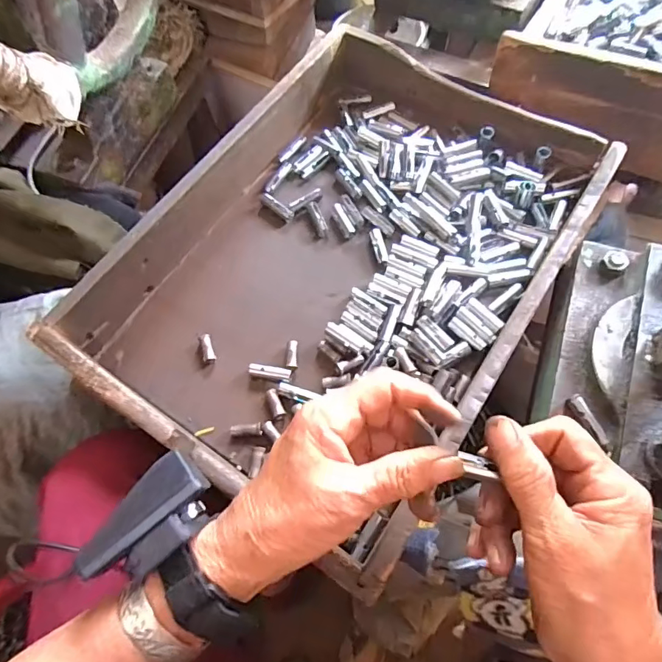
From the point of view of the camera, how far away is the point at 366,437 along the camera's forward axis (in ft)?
0.923

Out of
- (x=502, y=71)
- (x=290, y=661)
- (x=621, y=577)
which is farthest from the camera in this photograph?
(x=290, y=661)

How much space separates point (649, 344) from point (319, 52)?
1.381 feet

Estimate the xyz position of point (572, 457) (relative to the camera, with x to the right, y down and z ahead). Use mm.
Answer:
(122, 64, 242)

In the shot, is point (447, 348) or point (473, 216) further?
point (473, 216)

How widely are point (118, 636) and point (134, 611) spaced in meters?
0.014

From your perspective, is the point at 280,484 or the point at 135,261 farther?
the point at 135,261

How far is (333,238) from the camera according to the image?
1.580ft

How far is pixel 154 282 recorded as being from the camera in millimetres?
462

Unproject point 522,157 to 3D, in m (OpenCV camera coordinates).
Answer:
(0.199, -0.179, 0.497)

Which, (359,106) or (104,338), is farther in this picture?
(359,106)

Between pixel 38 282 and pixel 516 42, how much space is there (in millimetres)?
608

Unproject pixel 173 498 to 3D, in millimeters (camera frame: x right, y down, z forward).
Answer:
(-82, 86, 248)

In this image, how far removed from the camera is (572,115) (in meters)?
0.524

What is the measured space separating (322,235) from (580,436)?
0.312m

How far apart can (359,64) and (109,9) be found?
0.277m

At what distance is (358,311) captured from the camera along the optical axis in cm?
43.9

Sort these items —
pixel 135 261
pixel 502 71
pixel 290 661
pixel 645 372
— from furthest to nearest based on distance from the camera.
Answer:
pixel 290 661, pixel 502 71, pixel 135 261, pixel 645 372

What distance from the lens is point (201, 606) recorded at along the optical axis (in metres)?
0.231

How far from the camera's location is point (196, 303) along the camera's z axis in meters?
0.461

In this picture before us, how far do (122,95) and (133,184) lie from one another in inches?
4.35

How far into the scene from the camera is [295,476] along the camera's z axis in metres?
0.242

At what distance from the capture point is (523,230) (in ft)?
1.498
